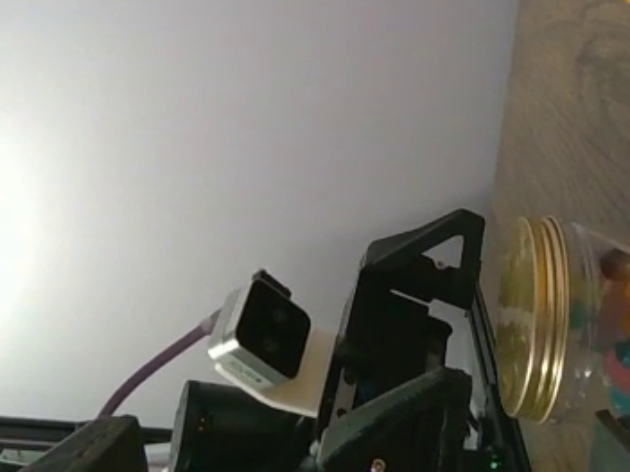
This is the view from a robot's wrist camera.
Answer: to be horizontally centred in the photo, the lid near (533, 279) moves left.
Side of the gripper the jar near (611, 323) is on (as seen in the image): right
